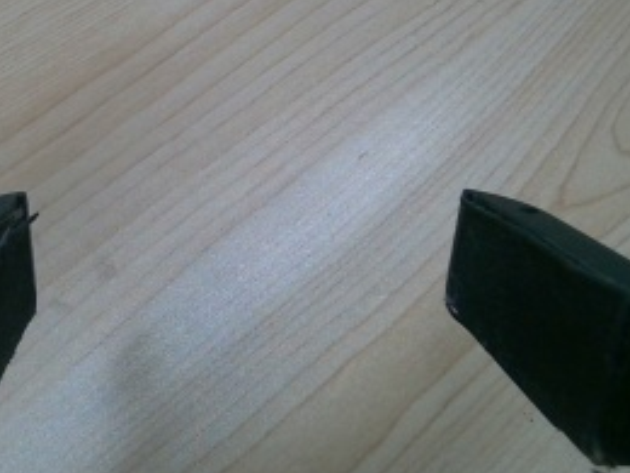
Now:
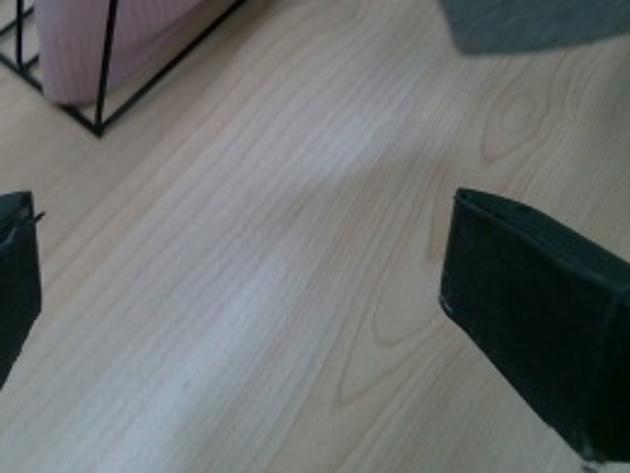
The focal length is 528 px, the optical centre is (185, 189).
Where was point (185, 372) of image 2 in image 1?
[359, 144]
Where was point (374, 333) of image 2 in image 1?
[612, 142]
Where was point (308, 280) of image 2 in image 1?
[528, 73]
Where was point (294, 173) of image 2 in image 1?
out of view
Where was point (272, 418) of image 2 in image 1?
hidden
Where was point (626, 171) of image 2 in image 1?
out of view
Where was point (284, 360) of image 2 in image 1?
[488, 151]
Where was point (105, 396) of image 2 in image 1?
[256, 153]
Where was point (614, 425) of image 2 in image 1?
on the gripper
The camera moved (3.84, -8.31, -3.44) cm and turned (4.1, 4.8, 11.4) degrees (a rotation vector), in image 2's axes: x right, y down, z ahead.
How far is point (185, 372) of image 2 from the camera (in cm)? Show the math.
Match in image 1: (359, 144)
Lens distortion: small
With the camera's turn undone = (359, 144) rotated by (-4.1, -4.8, -11.4) degrees = (302, 154)
Parallax in y = 154 − 372 = -218 px
Pixels from centre = 154 − 189 = -35 px
Depth = (focal length × move down − pixels from centre × move ahead) ÷ parallax = (528 × (-8.31) − (-35) × (-3.44)) ÷ (-218) = (-4387.68 − 120.4) ÷ (-218) = -4508.08 ÷ (-218) = 20.7 cm
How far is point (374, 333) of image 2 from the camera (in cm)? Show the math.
Match in image 1: (612, 142)
Lens distortion: small
With the camera's turn undone = (612, 142) rotated by (-4.1, -4.8, -11.4) degrees = (528, 108)
Parallax in y = 108 − 333 = -225 px
Pixels from centre = 108 − 189 = -81 px
Depth = (focal length × move down − pixels from centre × move ahead) ÷ parallax = (528 × (-8.31) − (-81) × (-3.44)) ÷ (-225) = (-4387.68 − 278.64) ÷ (-225) = -4666.32 ÷ (-225) = 20.7 cm
